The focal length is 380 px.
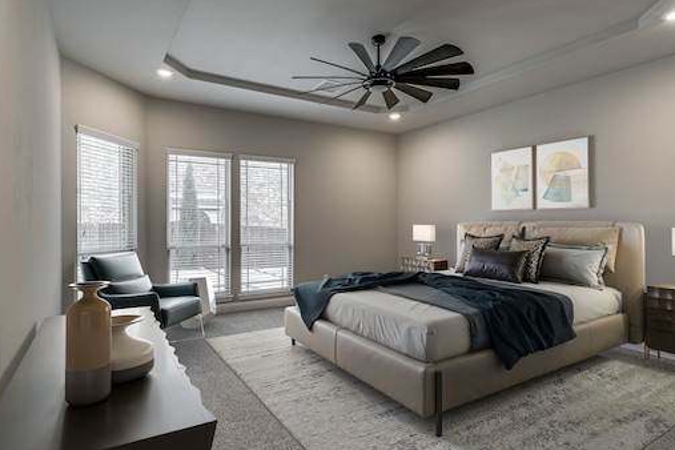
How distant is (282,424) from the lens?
2.53 m

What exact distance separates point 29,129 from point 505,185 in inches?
201

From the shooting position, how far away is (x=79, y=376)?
1.07 m

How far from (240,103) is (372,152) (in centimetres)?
256

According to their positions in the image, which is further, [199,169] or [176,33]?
[199,169]

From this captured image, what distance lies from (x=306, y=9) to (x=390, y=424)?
3165mm

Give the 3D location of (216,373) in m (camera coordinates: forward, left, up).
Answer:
(3.29, 1.07, -1.29)

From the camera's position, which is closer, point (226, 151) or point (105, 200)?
point (105, 200)

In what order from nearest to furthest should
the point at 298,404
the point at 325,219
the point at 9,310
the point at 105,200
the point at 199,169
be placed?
the point at 9,310, the point at 298,404, the point at 105,200, the point at 199,169, the point at 325,219

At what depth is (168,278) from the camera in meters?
4.87

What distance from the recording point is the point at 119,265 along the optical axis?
374cm

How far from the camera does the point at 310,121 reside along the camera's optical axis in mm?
6075

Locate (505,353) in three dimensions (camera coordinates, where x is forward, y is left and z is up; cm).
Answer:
(277, -116, -89)

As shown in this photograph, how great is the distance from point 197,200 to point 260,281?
5.00ft

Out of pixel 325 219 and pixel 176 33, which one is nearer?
pixel 176 33

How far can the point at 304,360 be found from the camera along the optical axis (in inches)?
143

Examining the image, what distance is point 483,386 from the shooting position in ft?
8.95

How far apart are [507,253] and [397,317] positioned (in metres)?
2.02

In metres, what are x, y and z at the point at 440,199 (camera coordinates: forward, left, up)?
(6.22, -1.61, 0.42)

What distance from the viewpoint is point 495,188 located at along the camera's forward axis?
5.36 meters

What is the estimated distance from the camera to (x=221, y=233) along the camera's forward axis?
17.5 feet

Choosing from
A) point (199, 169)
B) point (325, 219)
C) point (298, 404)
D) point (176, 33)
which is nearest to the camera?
point (298, 404)

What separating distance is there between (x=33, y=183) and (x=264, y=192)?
371 cm
